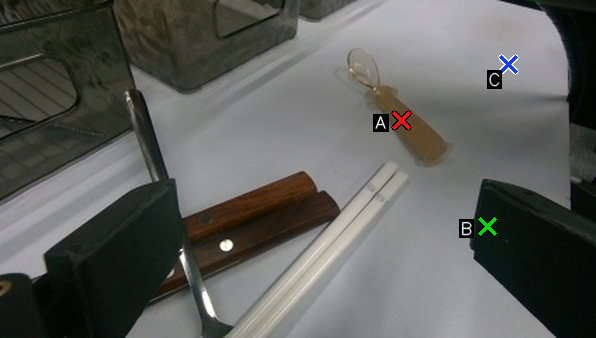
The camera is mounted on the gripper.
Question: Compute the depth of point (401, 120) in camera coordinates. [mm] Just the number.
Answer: 216

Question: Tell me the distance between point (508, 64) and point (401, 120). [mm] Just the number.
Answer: 202

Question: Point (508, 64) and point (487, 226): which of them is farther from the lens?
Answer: point (508, 64)

